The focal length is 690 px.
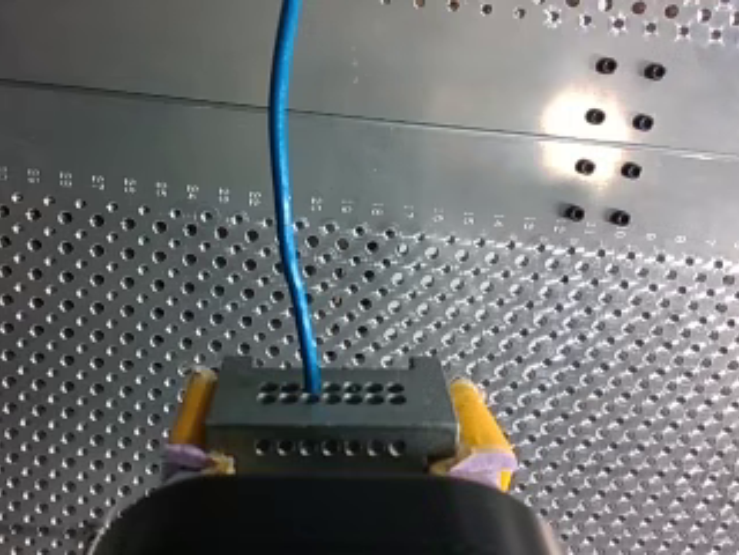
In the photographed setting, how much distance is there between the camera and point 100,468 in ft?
1.634

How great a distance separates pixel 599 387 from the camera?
50.8cm

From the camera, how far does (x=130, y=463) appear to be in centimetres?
49.7

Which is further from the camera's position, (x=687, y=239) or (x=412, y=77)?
(x=687, y=239)

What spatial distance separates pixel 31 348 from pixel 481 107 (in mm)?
341

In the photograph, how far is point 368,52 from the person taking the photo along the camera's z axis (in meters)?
0.428

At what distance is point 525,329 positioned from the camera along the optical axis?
49.2cm

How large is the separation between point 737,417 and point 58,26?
529mm

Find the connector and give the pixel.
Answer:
(322, 401)

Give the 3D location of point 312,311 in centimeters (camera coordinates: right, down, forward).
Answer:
(-3.9, 2.3, 47.4)

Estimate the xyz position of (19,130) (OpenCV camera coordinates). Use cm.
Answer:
(-21.8, -9.2, 42.5)

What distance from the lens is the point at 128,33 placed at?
414 millimetres

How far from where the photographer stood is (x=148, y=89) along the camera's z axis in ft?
1.392

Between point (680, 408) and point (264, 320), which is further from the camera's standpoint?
point (680, 408)

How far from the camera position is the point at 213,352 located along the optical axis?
47.7 centimetres

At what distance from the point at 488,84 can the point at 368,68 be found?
0.075 meters

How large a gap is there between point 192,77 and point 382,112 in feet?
0.389

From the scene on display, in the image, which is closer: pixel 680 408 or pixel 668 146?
pixel 668 146
